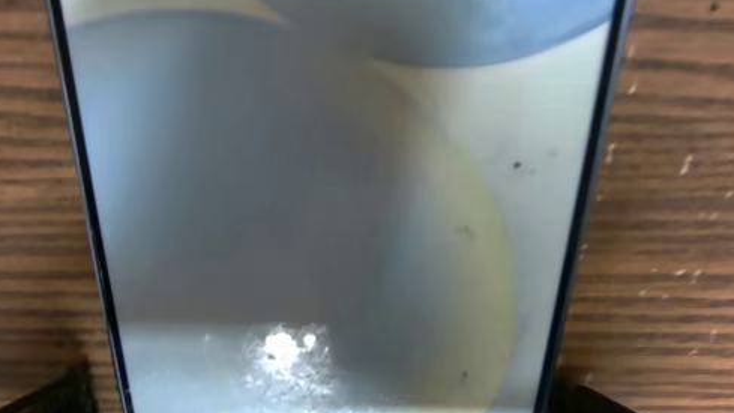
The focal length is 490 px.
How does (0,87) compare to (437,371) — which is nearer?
(0,87)

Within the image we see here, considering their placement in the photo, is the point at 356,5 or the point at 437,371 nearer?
the point at 356,5

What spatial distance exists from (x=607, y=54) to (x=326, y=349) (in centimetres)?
6.6

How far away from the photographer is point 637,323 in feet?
0.30

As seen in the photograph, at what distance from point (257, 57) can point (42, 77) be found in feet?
0.11

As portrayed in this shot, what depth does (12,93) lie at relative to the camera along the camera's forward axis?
0.236ft

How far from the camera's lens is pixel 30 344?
0.09 metres

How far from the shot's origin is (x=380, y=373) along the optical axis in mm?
91

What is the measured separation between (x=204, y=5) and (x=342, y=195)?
1.37 inches

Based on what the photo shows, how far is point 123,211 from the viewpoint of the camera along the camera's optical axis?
0.08 meters

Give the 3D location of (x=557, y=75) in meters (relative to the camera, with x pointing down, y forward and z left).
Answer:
(-0.020, 0.077, -0.028)

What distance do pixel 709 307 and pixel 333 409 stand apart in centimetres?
7.2

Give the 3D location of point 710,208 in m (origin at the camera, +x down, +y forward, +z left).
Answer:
(0.000, 0.086, -0.058)

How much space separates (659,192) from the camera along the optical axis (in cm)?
8.5

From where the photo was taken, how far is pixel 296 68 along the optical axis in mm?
73

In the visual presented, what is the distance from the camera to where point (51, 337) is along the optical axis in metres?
0.09

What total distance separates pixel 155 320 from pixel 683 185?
94 millimetres

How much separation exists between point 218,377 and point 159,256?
2.6 cm

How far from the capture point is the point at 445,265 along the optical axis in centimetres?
8.5

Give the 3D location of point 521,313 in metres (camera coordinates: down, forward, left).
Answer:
(0.019, 0.090, -0.028)
